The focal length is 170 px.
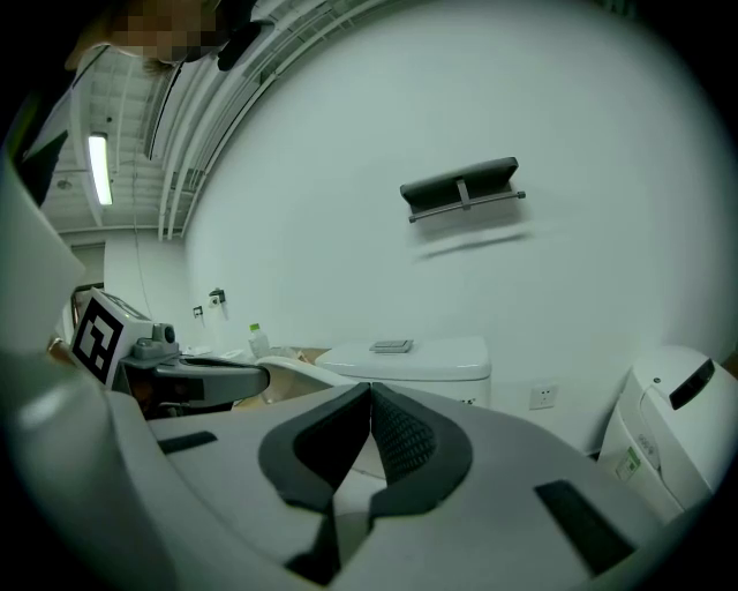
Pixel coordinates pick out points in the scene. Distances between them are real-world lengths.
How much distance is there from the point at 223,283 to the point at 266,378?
1592mm

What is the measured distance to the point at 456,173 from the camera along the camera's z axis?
32.3cm

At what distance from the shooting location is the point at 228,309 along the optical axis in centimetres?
120.8

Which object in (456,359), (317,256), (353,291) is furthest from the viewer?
(317,256)

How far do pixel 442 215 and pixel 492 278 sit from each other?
0.218 metres

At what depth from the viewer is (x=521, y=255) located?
35.4cm

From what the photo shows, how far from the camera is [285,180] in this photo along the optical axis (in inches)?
27.91

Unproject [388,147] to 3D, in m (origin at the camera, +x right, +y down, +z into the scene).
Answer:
(0.053, -0.490, 0.469)

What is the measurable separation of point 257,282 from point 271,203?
0.445 meters

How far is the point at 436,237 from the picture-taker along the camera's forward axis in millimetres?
452

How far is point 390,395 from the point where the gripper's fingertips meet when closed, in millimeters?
25

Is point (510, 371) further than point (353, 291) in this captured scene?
No

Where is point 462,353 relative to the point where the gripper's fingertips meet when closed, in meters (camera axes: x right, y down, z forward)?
(0.158, 0.043, 0.156)

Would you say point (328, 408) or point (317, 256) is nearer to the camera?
point (328, 408)

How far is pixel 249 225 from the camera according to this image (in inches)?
35.43

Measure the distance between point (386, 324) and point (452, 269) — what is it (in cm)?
26.1

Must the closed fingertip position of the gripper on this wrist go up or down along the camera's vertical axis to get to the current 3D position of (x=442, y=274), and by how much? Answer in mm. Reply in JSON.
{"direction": "up", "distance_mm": 113}

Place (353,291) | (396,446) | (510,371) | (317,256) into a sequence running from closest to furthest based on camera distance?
1. (396,446)
2. (510,371)
3. (353,291)
4. (317,256)

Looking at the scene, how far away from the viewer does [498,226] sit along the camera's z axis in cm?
37.2

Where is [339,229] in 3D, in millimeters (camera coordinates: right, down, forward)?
(-115, -239, 593)

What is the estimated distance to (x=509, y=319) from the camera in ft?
1.269

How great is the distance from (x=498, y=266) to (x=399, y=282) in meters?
0.278

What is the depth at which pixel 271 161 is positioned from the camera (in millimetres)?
756

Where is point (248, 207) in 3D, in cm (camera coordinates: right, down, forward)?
(-78.2, -56.3, 89.6)

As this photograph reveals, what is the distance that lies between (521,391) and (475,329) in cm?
25.1

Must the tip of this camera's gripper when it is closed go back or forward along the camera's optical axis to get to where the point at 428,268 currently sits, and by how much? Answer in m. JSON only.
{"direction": "forward", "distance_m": 0.367}

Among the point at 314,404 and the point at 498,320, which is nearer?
the point at 314,404
